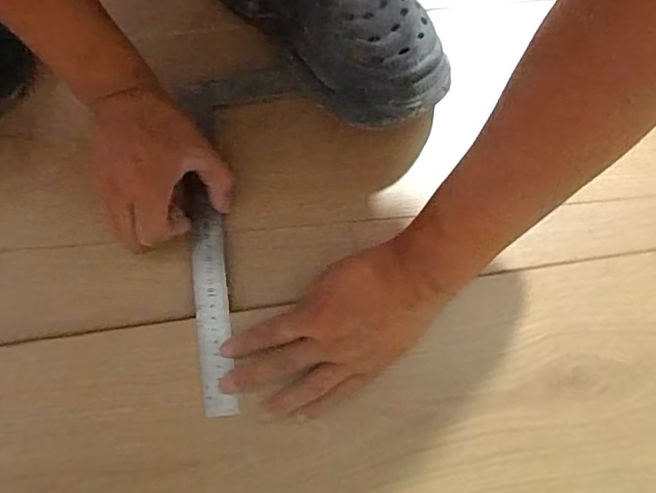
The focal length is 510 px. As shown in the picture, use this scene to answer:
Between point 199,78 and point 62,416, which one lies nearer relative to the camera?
point 62,416

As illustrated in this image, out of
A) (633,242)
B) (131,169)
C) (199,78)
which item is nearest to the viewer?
(131,169)

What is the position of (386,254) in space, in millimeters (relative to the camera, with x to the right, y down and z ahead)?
(42, 6, 372)

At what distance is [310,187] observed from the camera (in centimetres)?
47.0

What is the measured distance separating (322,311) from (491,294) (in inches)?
5.71

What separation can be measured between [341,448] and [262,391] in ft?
0.251

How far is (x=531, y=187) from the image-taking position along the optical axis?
30.2 centimetres

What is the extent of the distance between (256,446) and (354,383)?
0.095 m

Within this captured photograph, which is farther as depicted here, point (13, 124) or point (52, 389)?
point (13, 124)

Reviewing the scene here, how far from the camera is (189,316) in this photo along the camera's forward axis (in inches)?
16.91

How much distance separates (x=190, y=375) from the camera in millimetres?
419

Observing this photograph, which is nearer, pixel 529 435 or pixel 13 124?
pixel 529 435

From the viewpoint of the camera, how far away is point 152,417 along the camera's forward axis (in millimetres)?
412

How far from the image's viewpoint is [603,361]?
41.0 cm

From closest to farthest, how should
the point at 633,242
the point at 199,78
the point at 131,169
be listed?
the point at 131,169
the point at 633,242
the point at 199,78

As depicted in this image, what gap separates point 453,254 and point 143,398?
0.900 ft

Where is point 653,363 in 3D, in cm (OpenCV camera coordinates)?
(26.2, 9.4, 41.0)

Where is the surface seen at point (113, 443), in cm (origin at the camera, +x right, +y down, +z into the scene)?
(-17.2, 15.7, 40.9)

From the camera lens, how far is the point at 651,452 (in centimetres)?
39.1

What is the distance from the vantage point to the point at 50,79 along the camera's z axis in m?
0.484

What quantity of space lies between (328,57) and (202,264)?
20.0cm

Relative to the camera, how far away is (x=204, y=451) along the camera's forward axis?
1.315 feet

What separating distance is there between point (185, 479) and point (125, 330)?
5.12 inches
